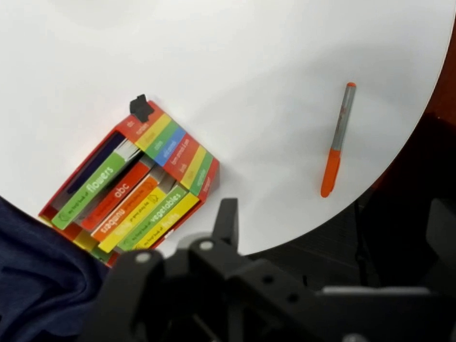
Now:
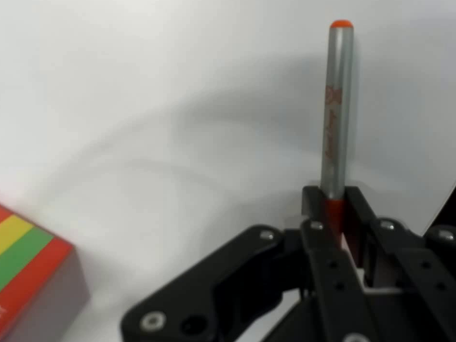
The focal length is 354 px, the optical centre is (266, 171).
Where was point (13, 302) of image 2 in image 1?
[211, 176]
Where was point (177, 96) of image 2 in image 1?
[276, 107]
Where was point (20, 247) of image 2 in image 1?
[206, 158]
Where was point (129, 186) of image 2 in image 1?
[248, 140]
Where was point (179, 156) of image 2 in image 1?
[271, 131]
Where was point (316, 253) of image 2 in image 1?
on the gripper
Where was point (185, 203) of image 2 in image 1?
[269, 151]
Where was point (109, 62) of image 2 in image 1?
[252, 90]
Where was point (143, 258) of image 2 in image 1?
[246, 172]
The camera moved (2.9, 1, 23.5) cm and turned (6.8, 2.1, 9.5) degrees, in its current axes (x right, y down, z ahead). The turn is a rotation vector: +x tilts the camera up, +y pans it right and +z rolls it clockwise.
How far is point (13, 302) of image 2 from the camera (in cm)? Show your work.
In image 1: (211, 176)
Lens distortion: small
With the camera's turn undone = (211, 176) rotated by (-6.8, -2.1, -9.5) degrees = (202, 229)
Shift in x = 202 − 13 = 189 px
Pixels from centre = 202 − 266 = -64 px
Depth = (focal length × move right − pixels from centre × move ahead) / shift = (354 × 2.9 − (-64) × 23.5) / 189 = (1026.6 − (-1504)) / 189 = 2530.6 / 189 = 13.4 cm
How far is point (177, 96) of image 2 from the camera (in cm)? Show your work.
In image 1: (276, 107)
Lens distortion: small
With the camera's turn undone = (276, 107) rotated by (-6.8, -2.1, -9.5) degrees = (256, 150)
Shift in x = 256 − 177 = 79 px
Pixels from centre = 256 − 266 = -10 px
Depth = (focal length × move right − pixels from centre × move ahead) / shift = (354 × 2.9 − (-10) × 23.5) / 79 = (1026.6 − (-235)) / 79 = 1261.6 / 79 = 16.0 cm
